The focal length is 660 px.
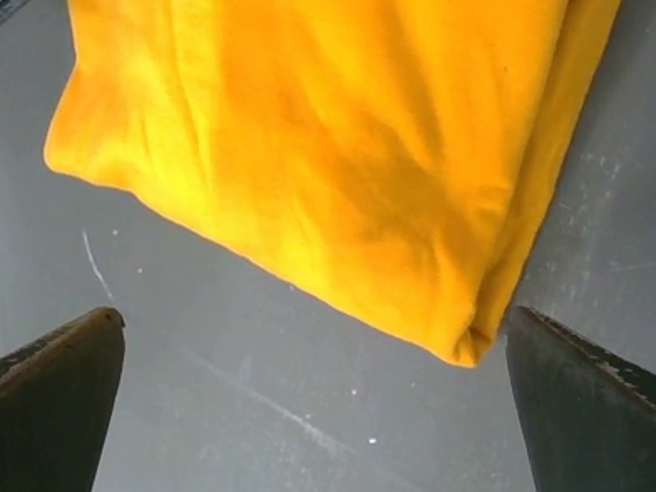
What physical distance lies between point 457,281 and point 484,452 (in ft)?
0.268

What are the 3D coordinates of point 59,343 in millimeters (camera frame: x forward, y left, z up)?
(115, 47, -17)

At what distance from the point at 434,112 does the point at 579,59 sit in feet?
0.125

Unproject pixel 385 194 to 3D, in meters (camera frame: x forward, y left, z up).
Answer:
(0.180, -0.016, 0.014)

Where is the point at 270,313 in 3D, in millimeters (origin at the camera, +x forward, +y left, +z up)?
(263, 23, -27)

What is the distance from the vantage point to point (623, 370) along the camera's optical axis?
0.343 ft

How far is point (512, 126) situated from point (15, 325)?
0.327 meters

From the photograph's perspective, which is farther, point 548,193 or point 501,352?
point 501,352

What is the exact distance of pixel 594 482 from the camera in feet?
0.335

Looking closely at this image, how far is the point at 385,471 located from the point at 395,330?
0.089 m

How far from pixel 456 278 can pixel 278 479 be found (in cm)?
16.1

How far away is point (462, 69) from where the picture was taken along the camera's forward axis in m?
0.164

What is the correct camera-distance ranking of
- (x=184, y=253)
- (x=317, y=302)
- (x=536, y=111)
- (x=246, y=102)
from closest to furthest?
(x=536, y=111), (x=246, y=102), (x=317, y=302), (x=184, y=253)

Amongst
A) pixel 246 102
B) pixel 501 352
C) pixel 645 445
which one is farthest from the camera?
pixel 501 352

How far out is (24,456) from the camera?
0.100 metres

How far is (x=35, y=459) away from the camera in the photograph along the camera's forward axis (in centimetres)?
10.4

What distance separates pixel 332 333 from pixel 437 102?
4.23 inches

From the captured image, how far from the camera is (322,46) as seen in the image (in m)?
0.177

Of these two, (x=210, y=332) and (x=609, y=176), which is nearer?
(x=609, y=176)

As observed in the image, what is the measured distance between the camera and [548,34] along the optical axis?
0.494ft

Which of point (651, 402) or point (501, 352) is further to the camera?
point (501, 352)

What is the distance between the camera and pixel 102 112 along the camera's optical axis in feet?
0.738

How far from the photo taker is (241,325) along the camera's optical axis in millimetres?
275
